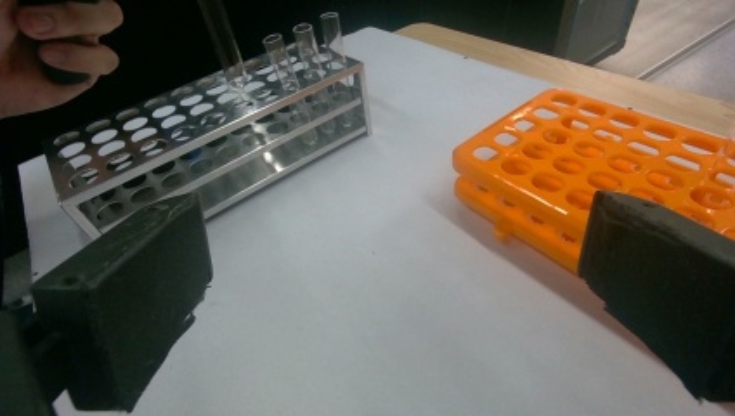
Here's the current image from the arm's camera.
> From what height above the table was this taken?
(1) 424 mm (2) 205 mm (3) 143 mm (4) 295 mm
(2) 205 mm
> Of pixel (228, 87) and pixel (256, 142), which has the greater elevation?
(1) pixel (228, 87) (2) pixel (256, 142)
(1) pixel (228, 87)
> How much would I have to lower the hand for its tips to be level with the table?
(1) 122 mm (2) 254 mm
(1) 122 mm
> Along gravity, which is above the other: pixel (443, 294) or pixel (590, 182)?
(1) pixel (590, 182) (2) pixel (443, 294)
(1) pixel (590, 182)
